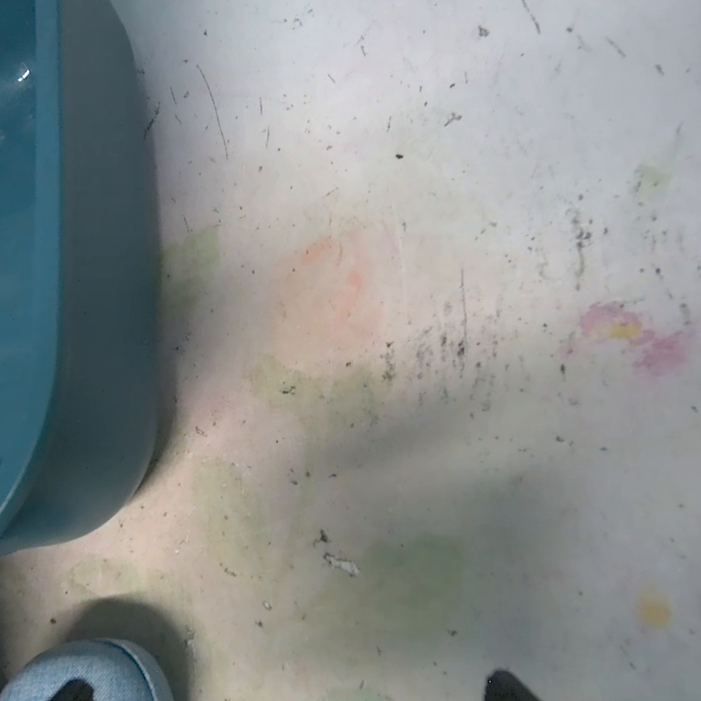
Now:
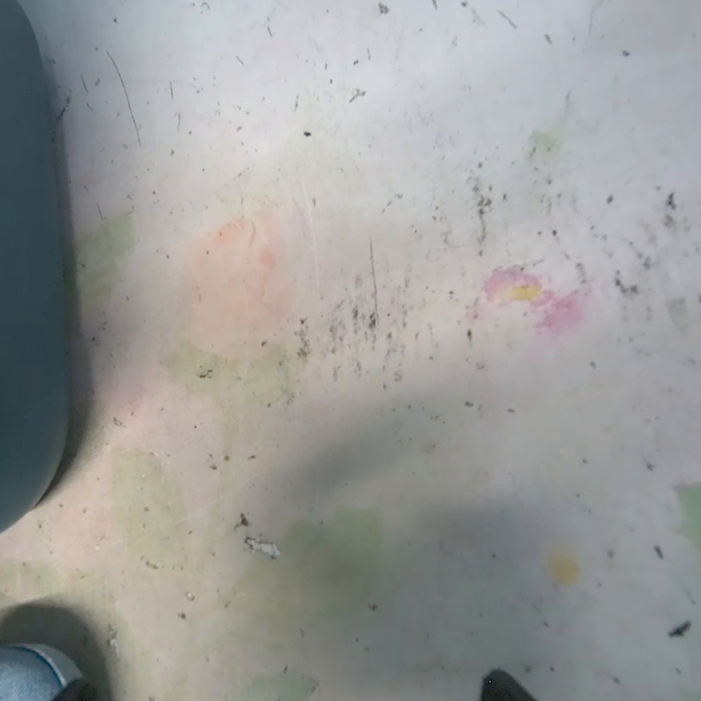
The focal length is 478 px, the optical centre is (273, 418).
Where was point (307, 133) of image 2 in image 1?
[399, 155]
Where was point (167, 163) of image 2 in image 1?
[254, 179]
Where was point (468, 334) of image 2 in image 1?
[562, 369]
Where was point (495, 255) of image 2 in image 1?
[593, 290]
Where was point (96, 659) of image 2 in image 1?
[174, 658]
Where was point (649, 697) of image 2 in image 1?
out of view
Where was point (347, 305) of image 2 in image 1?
[435, 331]
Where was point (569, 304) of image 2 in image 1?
[670, 345]
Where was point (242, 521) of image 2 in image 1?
[321, 537]
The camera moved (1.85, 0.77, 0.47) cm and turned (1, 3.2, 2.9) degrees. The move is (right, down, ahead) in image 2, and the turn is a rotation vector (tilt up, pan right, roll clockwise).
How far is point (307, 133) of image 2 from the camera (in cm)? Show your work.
In image 1: (399, 155)
Lens distortion: small, but non-square pixels can throw off triangulation
Depth by eye ≈ 16.7 cm
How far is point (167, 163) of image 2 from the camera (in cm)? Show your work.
In image 1: (254, 179)
Lens distortion: small, but non-square pixels can throw off triangulation
Depth by eye ≈ 18.4 cm
